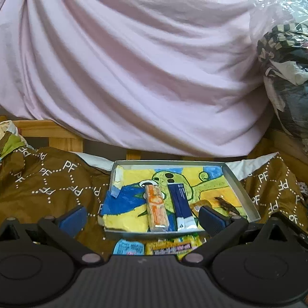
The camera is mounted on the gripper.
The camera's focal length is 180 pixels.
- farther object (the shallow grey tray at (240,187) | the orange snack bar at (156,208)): the shallow grey tray
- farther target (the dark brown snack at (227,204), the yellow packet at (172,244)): the dark brown snack
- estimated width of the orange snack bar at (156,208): 4.0 centimeters
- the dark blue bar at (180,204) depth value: 41.2 centimeters
